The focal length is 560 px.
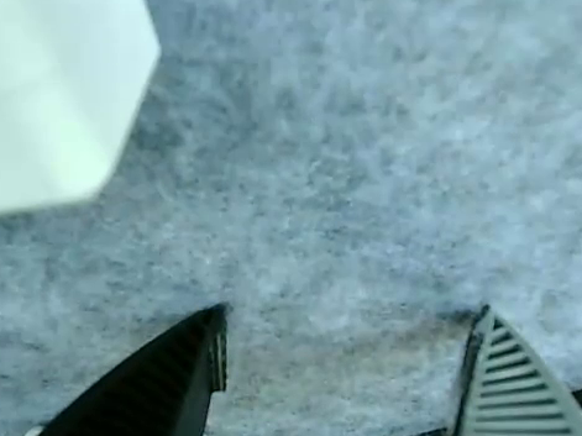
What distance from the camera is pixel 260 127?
83mm

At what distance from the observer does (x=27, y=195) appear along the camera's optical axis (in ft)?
0.153

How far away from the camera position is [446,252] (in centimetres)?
10.7

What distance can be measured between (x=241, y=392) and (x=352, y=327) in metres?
0.037

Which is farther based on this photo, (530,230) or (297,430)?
(297,430)

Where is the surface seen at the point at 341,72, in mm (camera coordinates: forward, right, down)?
(78, 7, -20)

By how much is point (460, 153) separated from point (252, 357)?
6.8 centimetres

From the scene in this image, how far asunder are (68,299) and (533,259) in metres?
0.091

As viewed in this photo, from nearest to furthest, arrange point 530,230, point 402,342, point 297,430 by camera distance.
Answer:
point 530,230, point 402,342, point 297,430

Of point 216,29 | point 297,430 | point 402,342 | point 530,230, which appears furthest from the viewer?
point 297,430

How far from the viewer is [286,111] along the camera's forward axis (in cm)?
8.2

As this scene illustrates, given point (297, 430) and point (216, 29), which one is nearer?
point (216, 29)

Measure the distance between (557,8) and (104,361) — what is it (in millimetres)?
109

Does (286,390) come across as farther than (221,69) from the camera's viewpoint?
Yes

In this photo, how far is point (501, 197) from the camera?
9.8 cm

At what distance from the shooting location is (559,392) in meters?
0.093

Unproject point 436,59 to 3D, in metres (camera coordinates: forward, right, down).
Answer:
(0.078, 0.020, -0.021)

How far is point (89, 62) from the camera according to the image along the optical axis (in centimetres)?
4.7

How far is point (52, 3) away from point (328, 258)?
73mm

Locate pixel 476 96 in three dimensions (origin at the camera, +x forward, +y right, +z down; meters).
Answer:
(0.083, 0.027, -0.017)

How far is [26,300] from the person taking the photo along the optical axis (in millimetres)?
106

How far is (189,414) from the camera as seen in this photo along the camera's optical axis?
97 millimetres
